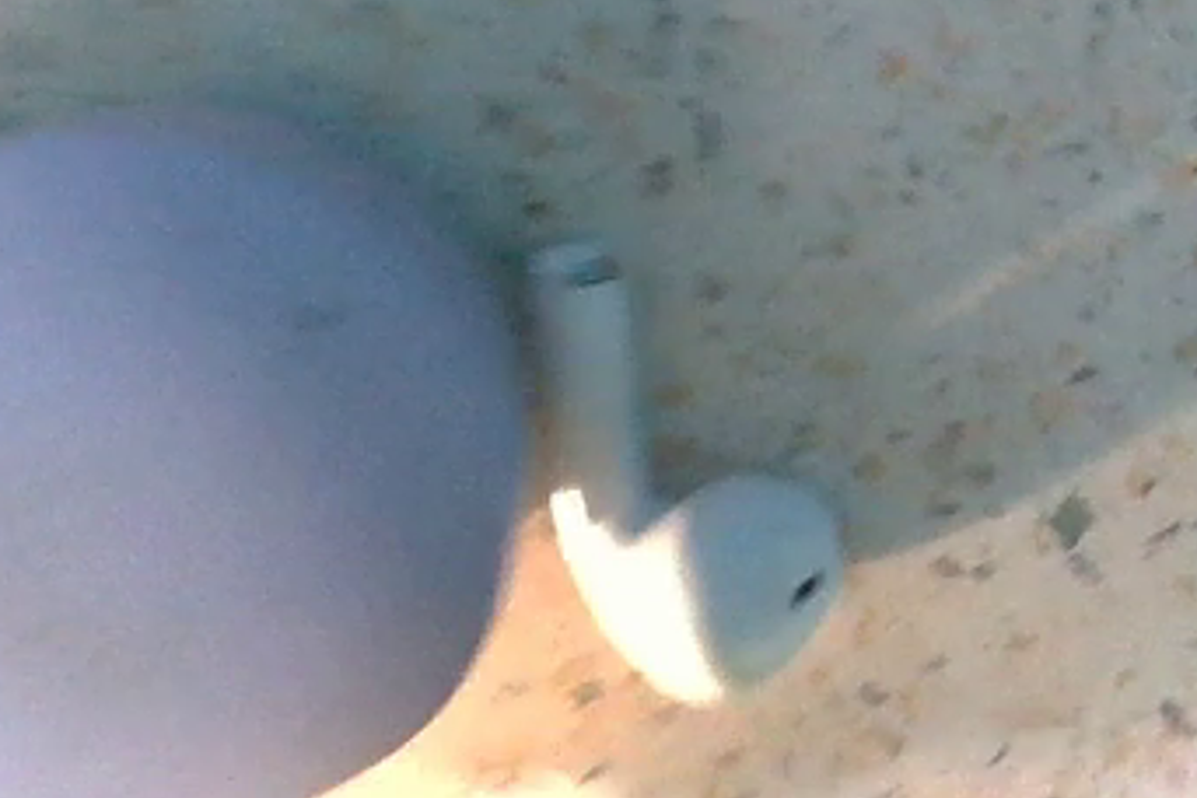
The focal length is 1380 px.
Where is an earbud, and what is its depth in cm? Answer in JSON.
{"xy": [708, 589], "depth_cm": 9.2}
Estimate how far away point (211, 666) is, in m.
0.073
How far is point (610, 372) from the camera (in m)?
0.093
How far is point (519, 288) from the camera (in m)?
0.093
